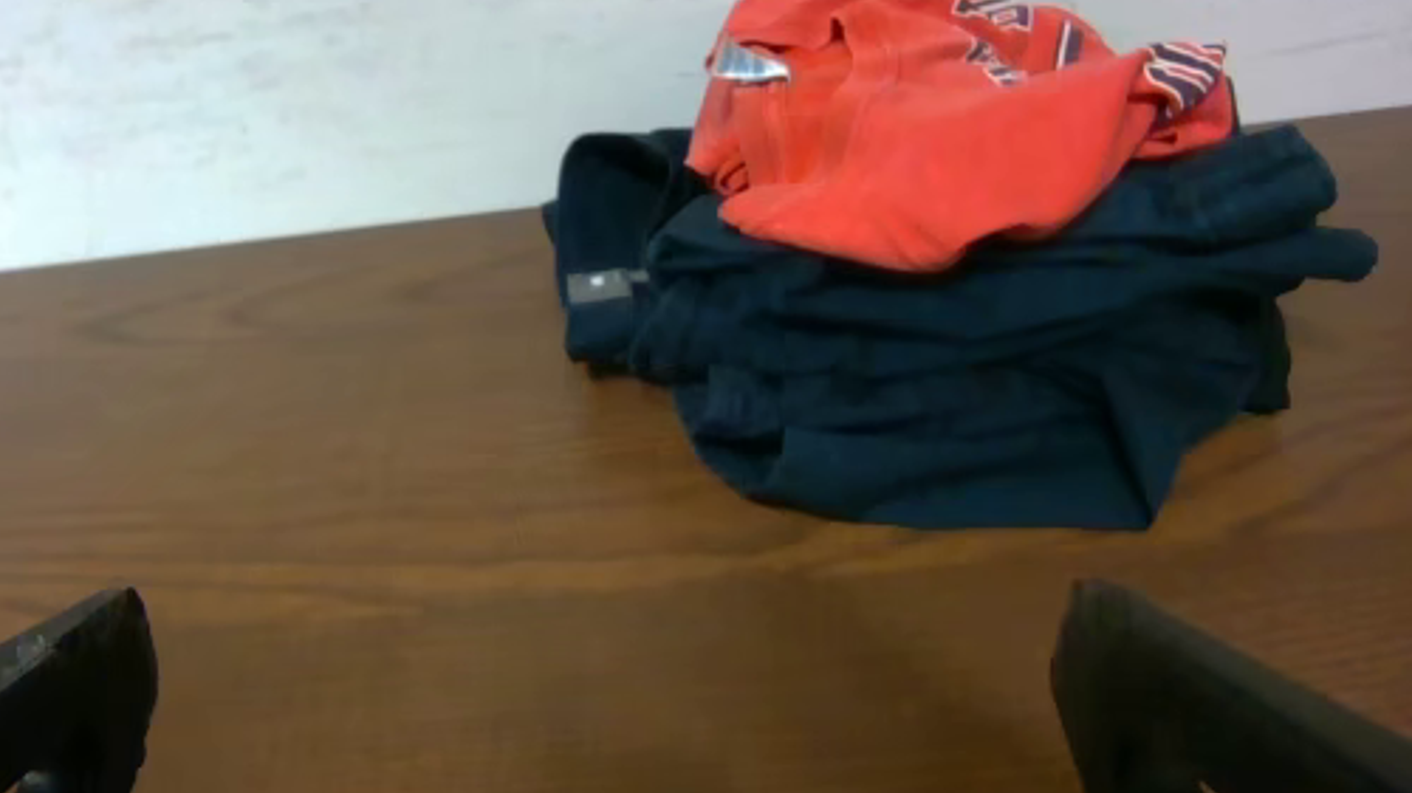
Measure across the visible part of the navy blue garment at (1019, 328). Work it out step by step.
Physical span ≈ 28.1 cm
Edges: (570, 333), (1281, 326)
Span in the image = sqrt((1281 - 570)^2 + (333 - 326)^2) = 711 px
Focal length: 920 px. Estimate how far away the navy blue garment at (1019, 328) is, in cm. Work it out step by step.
Distance from the camera = focal length * physical span / span in the image = 920 * 28.1 / 711 = 36.4 cm
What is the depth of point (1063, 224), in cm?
32.4
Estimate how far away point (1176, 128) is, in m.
0.341
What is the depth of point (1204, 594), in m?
0.287
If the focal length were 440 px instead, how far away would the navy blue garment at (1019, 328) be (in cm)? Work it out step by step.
Distance from the camera = focal length * physical span / span in the image = 440 * 28.1 / 711 = 17.4 cm
